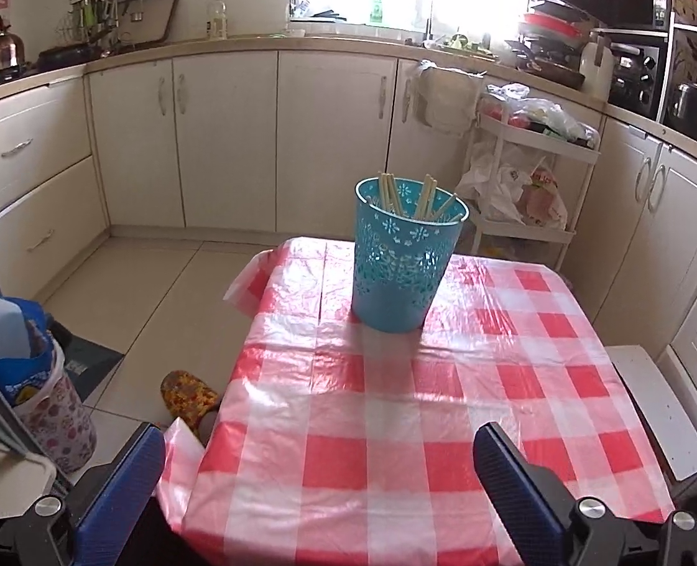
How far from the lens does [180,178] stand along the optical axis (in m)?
1.277

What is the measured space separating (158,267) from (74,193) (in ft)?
1.457

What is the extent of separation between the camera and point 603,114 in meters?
1.030

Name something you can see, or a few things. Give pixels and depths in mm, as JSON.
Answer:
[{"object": "slipper", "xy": [189, 397], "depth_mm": 724}, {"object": "blue bag", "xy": [28, 375], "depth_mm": 471}, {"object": "red-and-white checked cloth", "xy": [413, 443], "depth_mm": 334}, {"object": "turquoise perforated holder", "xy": [405, 263], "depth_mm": 403}]

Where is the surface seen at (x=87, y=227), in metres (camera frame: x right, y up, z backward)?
(-1.007, 0.243, -1.239)

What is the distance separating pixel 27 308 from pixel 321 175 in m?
0.982

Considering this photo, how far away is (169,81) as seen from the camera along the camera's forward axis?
3.505 ft

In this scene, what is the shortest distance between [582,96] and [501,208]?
56.6cm

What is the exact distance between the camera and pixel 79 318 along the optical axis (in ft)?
3.320

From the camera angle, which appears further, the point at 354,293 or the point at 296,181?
the point at 296,181

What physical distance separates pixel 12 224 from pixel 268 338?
40.21 inches

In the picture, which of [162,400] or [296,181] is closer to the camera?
[162,400]

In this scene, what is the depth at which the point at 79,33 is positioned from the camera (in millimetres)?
1172

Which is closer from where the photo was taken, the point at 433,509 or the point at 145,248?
the point at 433,509

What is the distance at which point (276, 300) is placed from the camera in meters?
0.492

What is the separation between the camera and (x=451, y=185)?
1244 mm

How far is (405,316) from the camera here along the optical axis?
45.4 centimetres

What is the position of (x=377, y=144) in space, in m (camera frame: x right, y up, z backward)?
(0.098, 0.452, -1.193)
